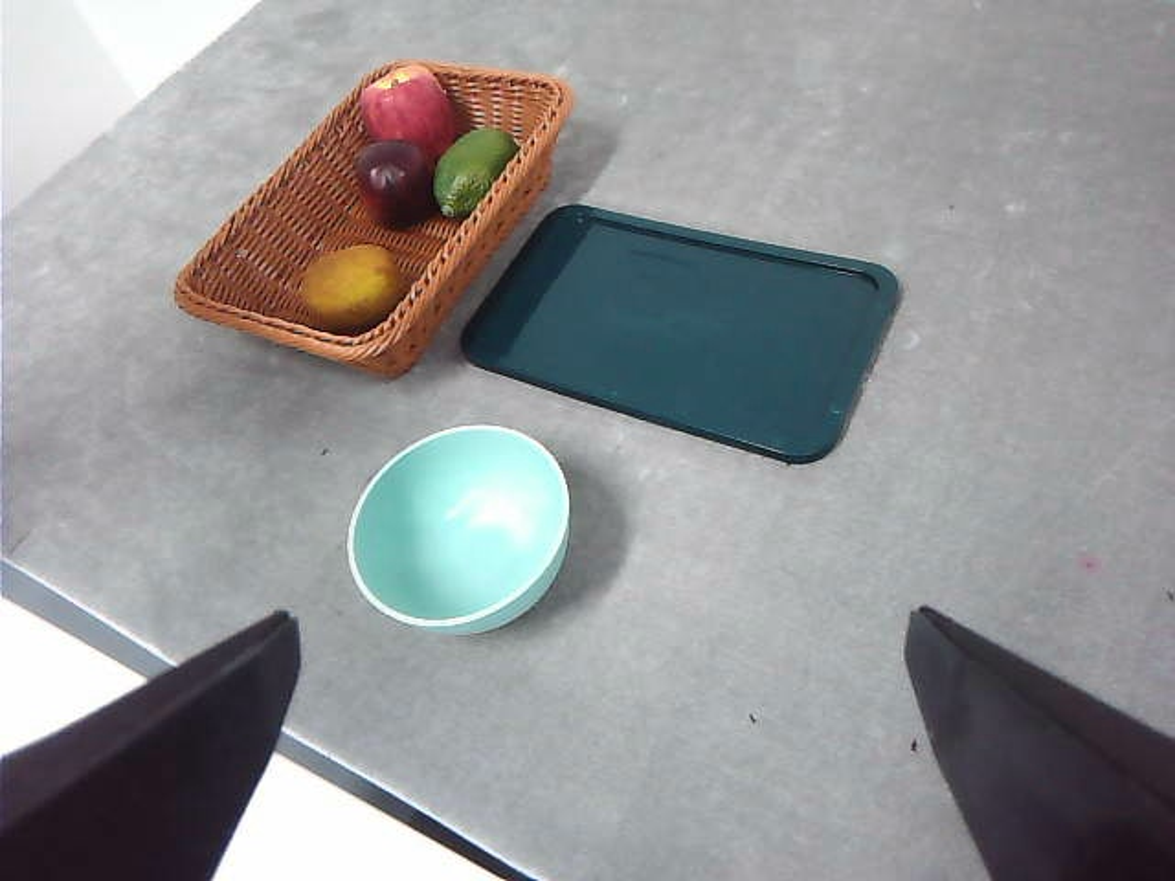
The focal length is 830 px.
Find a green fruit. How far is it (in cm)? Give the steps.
Pixel: (480, 155)
Endpoints: (439, 206), (498, 131)
Apparent span = √((498 - 439)² + (206 - 131)²) = 95 px
Physical span ≈ 7.2 cm
Distance from the camera = focal length · physical span / apparent span = 830 · 7.2 / 95 = 62.9 cm
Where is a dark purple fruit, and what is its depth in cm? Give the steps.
Pixel: (393, 169)
Endpoints: (391, 140), (399, 226)
Apparent span = √((399 - 391)² + (226 - 140)²) = 86 px
Physical span ≈ 6.1 cm
Distance from the camera = focal length · physical span / apparent span = 830 · 6.1 / 86 = 58.9 cm
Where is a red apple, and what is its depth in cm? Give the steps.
Pixel: (406, 105)
Endpoints: (373, 139), (447, 97)
Apparent span = √((447 - 373)² + (139 - 97)²) = 85 px
Physical span ≈ 6.6 cm
Distance from the camera = focal length · physical span / apparent span = 830 · 6.6 / 85 = 64.4 cm
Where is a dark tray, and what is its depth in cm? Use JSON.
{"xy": [720, 338], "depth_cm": 54.4}
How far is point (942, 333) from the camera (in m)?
0.520
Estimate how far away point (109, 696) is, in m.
0.475
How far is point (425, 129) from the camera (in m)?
0.642
